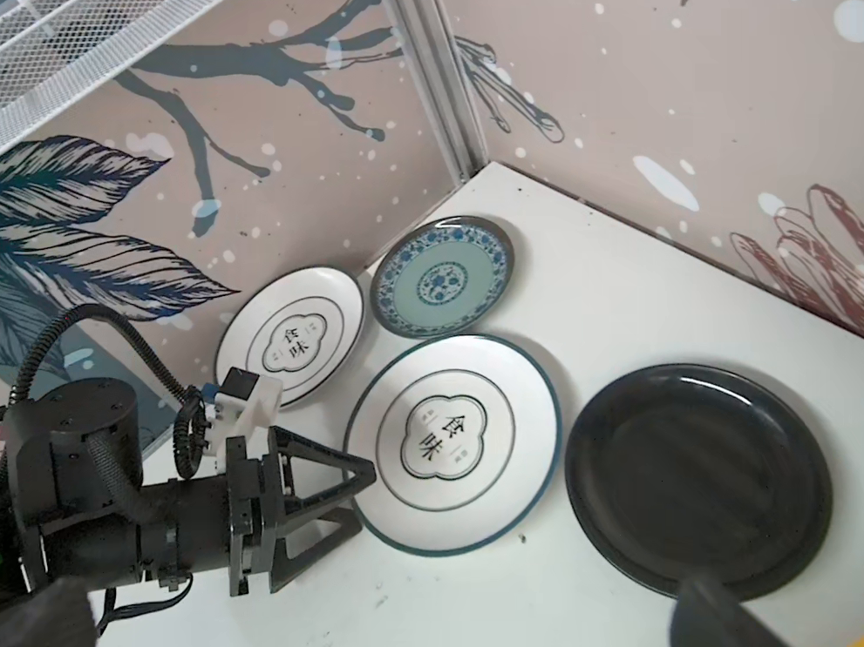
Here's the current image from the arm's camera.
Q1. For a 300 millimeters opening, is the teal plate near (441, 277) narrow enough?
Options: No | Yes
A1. Yes

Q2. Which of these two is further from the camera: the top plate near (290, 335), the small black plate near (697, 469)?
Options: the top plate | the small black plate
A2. the top plate

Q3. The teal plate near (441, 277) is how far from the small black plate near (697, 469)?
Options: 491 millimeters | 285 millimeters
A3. 285 millimeters

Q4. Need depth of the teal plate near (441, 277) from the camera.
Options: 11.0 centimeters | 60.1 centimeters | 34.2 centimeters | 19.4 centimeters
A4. 60.1 centimeters

